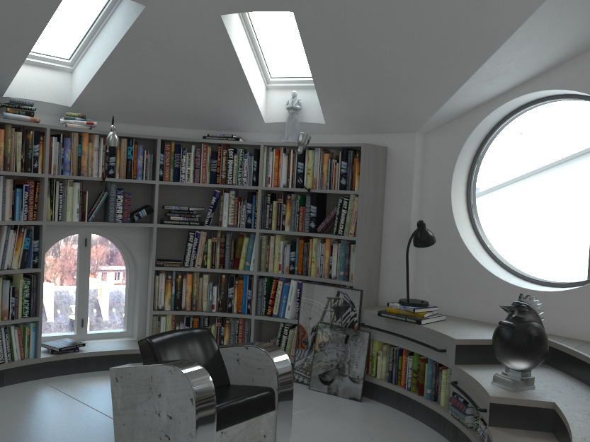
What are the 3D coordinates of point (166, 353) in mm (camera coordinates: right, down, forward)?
(-757, 786, 3694)

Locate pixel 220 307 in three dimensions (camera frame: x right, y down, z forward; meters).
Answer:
(-0.67, 0.79, 5.66)

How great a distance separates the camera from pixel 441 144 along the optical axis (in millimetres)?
5173

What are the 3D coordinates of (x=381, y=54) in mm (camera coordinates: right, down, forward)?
(622, -1200, 4533)

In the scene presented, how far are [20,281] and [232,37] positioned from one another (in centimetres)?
255

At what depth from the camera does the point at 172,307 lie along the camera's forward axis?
5592mm

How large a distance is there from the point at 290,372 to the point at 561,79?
2.83 meters

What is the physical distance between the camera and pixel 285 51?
19438mm

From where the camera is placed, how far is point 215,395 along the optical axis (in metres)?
3.31

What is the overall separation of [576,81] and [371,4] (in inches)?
62.0

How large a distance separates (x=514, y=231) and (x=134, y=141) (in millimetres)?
21237

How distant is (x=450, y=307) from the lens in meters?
5.11

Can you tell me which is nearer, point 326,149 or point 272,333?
point 326,149

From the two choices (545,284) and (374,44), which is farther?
(545,284)

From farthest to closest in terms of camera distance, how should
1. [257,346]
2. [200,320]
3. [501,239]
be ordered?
[501,239], [200,320], [257,346]

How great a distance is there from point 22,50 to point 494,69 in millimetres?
3345

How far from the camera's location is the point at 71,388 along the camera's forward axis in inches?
191

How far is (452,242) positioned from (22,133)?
3.51 m

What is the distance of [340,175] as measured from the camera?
17.4 ft

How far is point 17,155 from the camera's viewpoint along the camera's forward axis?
4.80 meters

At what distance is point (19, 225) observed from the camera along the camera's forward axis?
4872mm

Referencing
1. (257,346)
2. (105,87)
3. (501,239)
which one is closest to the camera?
(257,346)

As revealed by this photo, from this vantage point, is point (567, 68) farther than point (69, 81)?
No
